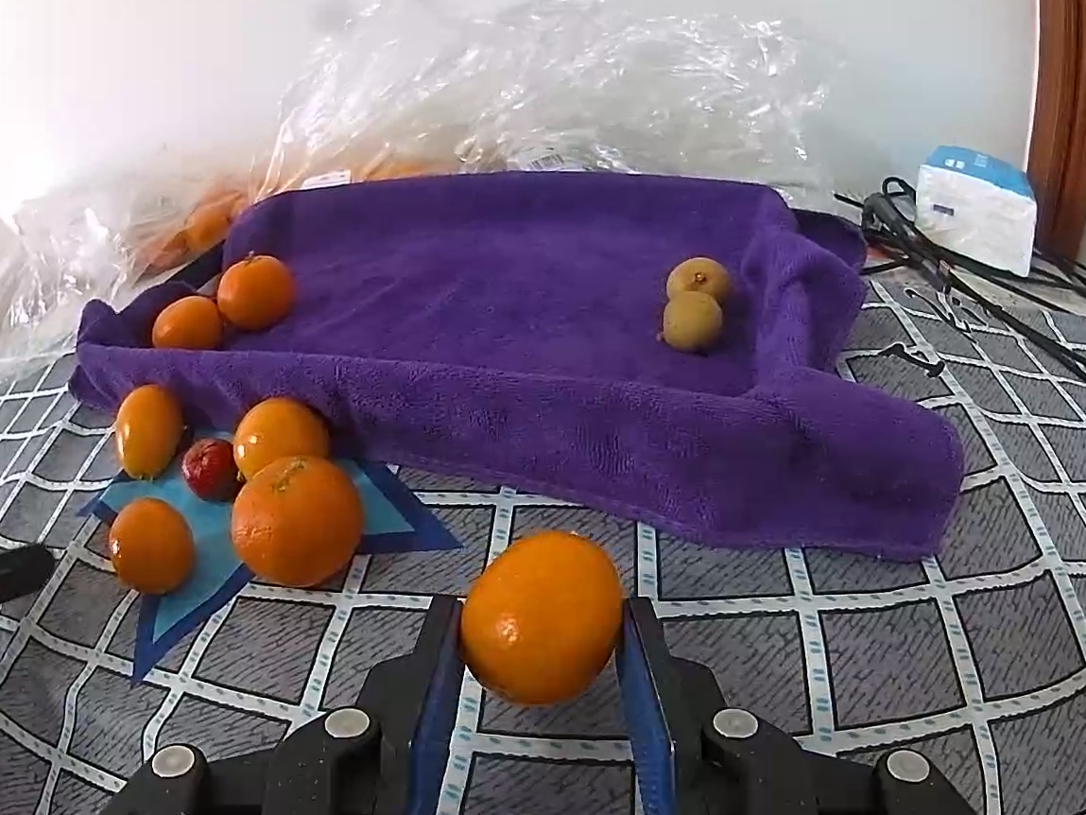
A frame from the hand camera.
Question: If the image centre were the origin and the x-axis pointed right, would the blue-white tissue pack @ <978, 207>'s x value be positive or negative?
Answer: positive

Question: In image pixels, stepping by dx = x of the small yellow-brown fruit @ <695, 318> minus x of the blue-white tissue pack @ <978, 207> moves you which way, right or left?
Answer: left

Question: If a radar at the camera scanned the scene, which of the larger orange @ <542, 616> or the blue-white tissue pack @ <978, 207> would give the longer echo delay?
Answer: the blue-white tissue pack

